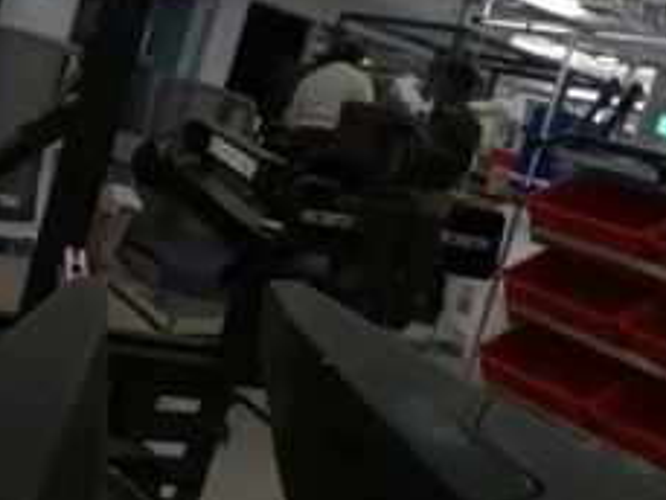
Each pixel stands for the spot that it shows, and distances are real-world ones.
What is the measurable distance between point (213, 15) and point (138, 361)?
4.182m

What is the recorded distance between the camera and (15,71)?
96.96 inches

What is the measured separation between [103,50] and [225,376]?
303mm

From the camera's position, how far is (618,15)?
492.2cm

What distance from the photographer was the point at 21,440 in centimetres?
6.5

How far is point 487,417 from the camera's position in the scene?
7.8cm

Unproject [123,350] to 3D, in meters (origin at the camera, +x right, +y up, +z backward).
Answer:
(-0.177, -0.086, -0.789)

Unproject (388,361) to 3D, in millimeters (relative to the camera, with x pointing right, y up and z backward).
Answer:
(4, -10, -87)

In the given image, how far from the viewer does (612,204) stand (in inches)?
96.60

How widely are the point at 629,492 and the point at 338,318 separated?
35 millimetres

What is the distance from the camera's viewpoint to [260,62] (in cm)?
486.2

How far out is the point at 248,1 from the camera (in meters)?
4.791

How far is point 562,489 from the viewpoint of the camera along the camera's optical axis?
0.068 meters

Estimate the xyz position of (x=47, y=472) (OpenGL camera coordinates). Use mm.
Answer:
(-19, -15, -62)

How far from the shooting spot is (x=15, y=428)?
6.7cm
